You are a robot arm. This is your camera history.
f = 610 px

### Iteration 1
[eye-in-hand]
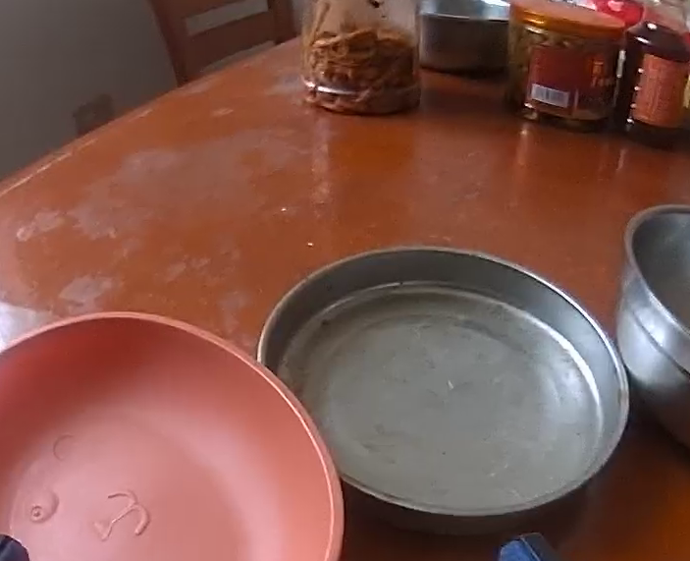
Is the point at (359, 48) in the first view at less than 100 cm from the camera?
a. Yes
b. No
a
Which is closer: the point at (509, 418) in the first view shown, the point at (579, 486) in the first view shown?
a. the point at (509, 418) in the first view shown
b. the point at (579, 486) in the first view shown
b

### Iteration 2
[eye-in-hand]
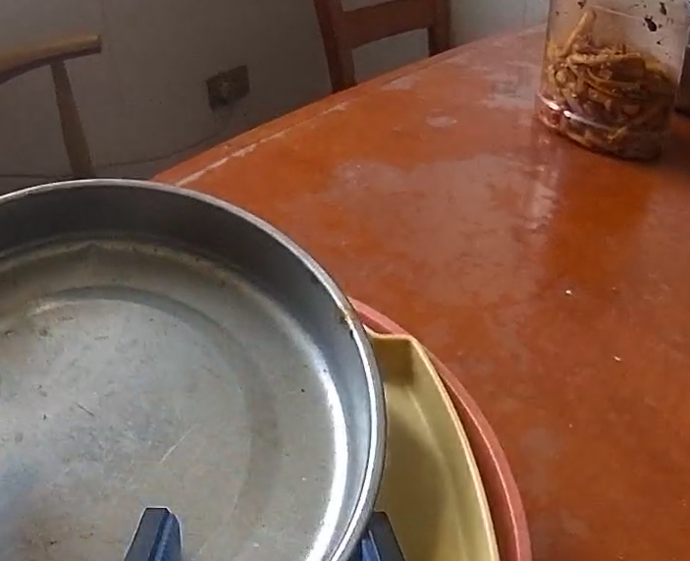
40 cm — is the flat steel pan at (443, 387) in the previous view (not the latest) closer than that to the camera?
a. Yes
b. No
a
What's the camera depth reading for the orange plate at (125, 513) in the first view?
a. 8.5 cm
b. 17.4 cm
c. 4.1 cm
b

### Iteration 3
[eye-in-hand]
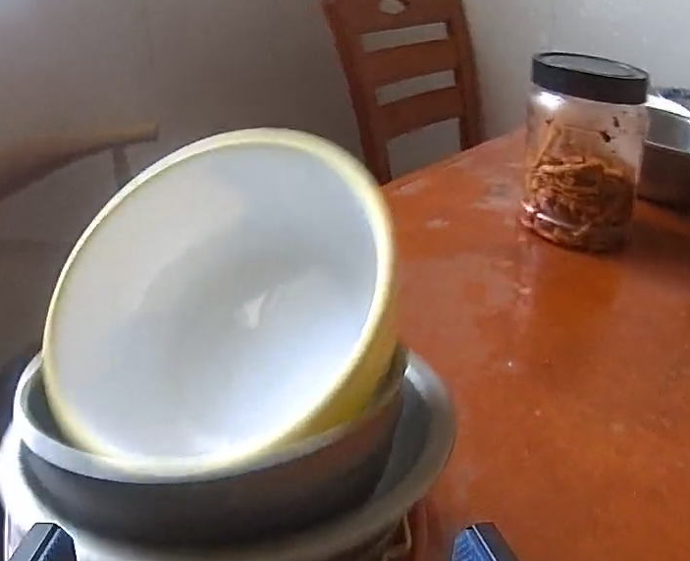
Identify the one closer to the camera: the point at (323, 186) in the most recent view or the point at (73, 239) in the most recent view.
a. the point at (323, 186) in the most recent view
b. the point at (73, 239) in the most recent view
a
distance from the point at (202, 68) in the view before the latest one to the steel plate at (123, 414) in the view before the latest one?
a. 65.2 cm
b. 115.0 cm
b
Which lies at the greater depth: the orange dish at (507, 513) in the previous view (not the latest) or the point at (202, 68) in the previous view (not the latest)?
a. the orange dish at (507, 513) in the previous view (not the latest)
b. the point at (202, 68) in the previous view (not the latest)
b
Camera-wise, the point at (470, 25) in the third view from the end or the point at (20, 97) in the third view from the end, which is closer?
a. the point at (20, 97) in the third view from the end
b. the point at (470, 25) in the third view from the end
b
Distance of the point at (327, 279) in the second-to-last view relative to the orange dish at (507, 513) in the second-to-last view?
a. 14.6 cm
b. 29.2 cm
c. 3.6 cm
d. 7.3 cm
d
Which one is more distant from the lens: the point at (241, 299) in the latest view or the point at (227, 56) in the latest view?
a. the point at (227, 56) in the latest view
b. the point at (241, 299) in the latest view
a
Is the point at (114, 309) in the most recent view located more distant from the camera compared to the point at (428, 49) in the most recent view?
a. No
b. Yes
a
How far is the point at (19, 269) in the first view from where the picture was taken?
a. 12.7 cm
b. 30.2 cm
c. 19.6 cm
b
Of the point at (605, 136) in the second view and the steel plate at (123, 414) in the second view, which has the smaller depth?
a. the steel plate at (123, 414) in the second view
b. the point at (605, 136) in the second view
a
